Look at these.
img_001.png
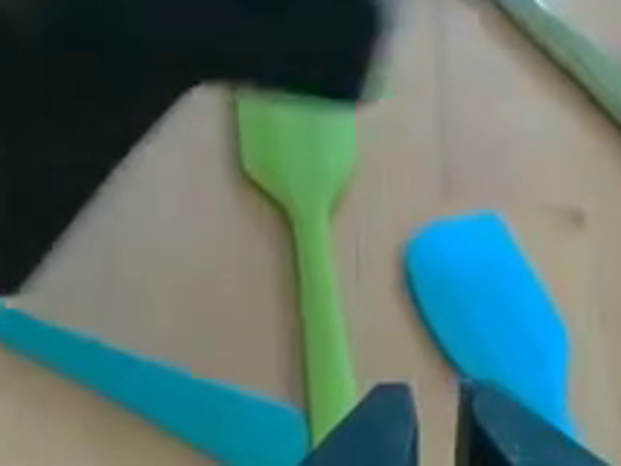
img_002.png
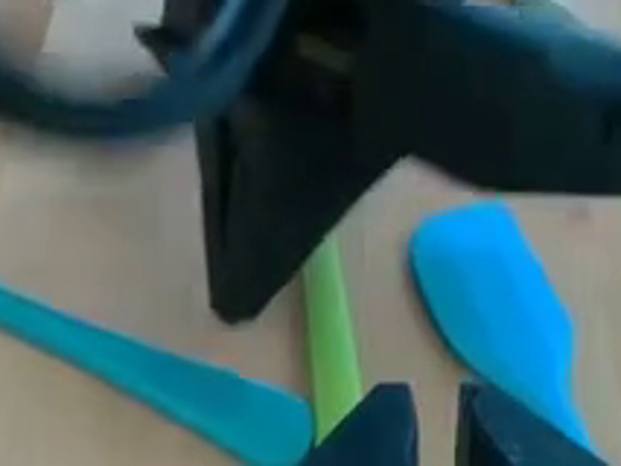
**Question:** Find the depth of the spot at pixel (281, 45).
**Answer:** 0.210 m

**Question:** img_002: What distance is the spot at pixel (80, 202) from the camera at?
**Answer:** 0.289 m

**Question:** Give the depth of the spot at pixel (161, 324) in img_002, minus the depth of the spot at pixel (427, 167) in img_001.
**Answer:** -0.052 m

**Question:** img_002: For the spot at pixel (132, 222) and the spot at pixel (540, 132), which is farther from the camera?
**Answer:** The spot at pixel (132, 222)

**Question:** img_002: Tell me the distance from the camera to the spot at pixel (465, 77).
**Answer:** 0.159 m

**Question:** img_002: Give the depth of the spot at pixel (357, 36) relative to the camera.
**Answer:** 0.205 m

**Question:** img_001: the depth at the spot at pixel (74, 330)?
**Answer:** 0.266 m

